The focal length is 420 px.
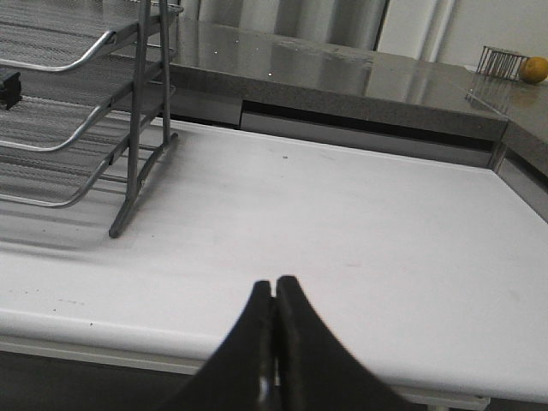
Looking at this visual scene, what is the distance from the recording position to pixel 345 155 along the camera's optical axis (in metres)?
0.729

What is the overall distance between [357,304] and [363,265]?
63mm

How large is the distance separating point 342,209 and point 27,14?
46.0 cm

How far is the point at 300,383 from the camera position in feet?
0.219

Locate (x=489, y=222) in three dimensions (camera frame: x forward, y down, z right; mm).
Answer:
(582, 35, 292)

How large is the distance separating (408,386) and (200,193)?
326mm

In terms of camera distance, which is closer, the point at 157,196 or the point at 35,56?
the point at 35,56

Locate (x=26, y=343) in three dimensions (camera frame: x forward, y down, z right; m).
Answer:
(0.331, 0.115, -0.196)

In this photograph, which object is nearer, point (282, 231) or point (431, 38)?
point (282, 231)

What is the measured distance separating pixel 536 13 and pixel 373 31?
431 mm

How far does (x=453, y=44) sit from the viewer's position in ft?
3.775

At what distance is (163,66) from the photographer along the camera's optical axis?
548 mm

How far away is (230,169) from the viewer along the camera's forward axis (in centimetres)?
61.9

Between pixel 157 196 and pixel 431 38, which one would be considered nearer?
pixel 157 196

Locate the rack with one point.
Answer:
(128,128)

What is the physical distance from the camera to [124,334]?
333 mm

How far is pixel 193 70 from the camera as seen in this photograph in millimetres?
696

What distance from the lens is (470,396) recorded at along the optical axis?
1.146ft
